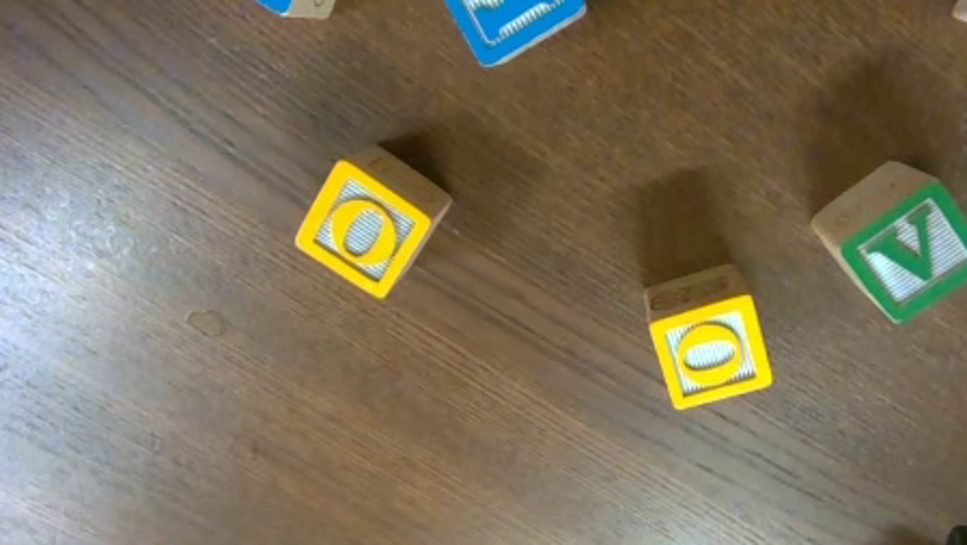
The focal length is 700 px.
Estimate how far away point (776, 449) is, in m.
0.249
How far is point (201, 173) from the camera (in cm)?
22.6
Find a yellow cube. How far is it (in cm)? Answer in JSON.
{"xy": [703, 313], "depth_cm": 19.9}
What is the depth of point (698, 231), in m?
0.220
